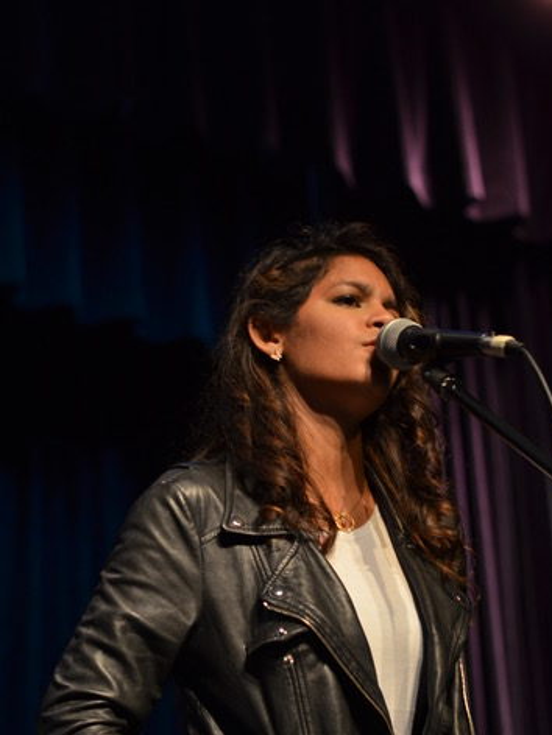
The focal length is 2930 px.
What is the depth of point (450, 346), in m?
2.844
